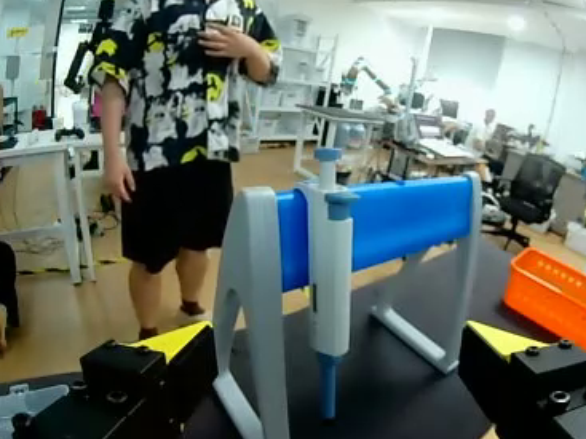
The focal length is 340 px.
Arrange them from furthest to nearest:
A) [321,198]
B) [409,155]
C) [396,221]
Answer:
[409,155] > [396,221] > [321,198]

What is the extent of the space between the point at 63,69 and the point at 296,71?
368.9 cm

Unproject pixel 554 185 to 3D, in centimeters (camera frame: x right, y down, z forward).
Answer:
(231.6, -27.6, 235.9)

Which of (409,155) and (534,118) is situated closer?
(409,155)

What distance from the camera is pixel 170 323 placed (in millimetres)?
1461

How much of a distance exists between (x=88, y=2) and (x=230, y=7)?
5.04 meters

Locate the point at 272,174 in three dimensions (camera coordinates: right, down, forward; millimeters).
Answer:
(-221, -467, 3553)

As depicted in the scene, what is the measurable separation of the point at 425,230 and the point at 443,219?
3.4 cm

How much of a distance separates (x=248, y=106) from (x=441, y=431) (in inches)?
179.20

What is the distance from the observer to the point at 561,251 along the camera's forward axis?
2587mm

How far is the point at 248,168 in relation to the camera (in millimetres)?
3657

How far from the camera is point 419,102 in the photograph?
346.2 centimetres

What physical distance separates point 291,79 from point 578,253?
167.19 inches

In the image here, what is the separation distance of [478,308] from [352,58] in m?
5.27

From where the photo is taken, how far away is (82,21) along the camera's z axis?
382.6 centimetres

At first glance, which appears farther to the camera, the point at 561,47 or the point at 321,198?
the point at 561,47

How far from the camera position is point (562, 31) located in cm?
281.9

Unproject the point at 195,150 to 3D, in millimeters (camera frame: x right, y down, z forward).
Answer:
(-261, -178, 865)

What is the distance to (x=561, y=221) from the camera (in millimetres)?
2937

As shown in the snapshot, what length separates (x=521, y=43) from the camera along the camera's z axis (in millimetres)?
4036

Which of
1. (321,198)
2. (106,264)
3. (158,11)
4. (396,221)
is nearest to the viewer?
(321,198)

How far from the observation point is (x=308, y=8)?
4269 millimetres
